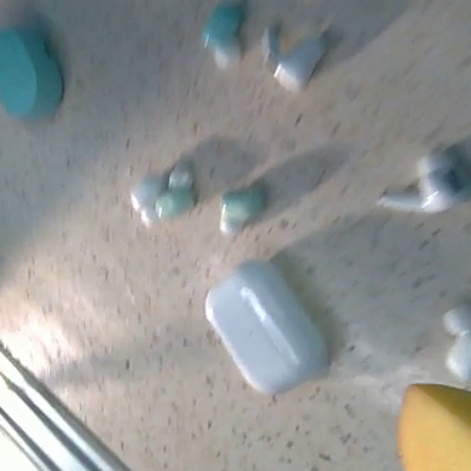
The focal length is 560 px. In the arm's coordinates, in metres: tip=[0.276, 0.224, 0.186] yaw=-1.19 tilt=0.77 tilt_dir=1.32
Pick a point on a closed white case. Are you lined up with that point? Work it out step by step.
Closed white case: at (268, 326)
Going straight down, the gripper lands at: (418, 280)
Error right in the image: about -0.058 m
Error up in the image: about -0.023 m
Image right, in the arm's axes = (cos(yaw), sin(yaw)) = (cos(-1.19), sin(-1.19)) = (0.372, -0.928)
Image up, in the arm's axes = (-sin(yaw), cos(yaw)) = (0.928, 0.372)
Move = error right * image right + error up * image up = -0.058 * (0.372, -0.928) + (-0.023) * (0.928, 0.372) = (-0.043, 0.045) m
Goal = tip + move = (0.276, 0.224) + (-0.043, 0.045) = (0.233, 0.269) m
Distance to move = sqrt((-0.043)^2 + 0.045^2) = 0.062 m
Lined up (within 0.02 m)? 0.062 >= 0.02, so no
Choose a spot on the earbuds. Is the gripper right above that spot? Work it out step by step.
Earbuds: at (424, 184)
Going straight down, the gripper lands at: (418, 280)
Error right in the image: about 0.004 m
Error up in the image: about 0.038 m
Image right, in the arm's axes = (cos(yaw), sin(yaw)) = (cos(-1.19), sin(-1.19)) = (0.372, -0.928)
Image up, in the arm's axes = (-sin(yaw), cos(yaw)) = (0.928, 0.372)
Move = error right * image right + error up * image up = 0.004 * (0.372, -0.928) + 0.038 * (0.928, 0.372) = (0.037, 0.010) m
Goal = tip + move = (0.276, 0.224) + (0.037, 0.010) = (0.313, 0.234) m
Distance to move = sqrt(0.037^2 + 0.010^2) = 0.038 m
Lined up (within 0.02 m)? 0.038 >= 0.02, so no
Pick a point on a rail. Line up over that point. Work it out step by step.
Rail: at (26, 430)
Going straight down, the gripper lands at: (418, 280)
Error right in the image: about -0.272 m
Error up in the image: about -0.138 m
Image right, in the arm's axes = (cos(yaw), sin(yaw)) = (cos(-1.19), sin(-1.19)) = (0.372, -0.928)
Image up, in the arm's axes = (-sin(yaw), cos(yaw)) = (0.928, 0.372)
Move = error right * image right + error up * image up = -0.272 * (0.372, -0.928) + (-0.138) * (0.928, 0.372) = (-0.229, 0.201) m
Goal = tip + move = (0.276, 0.224) + (-0.229, 0.201) = (0.047, 0.425) m
Distance to move = sqrt((-0.229)^2 + 0.201^2) = 0.305 m
Lined up to begin with (within 0.02 m)? 0.305 >= 0.02, so no
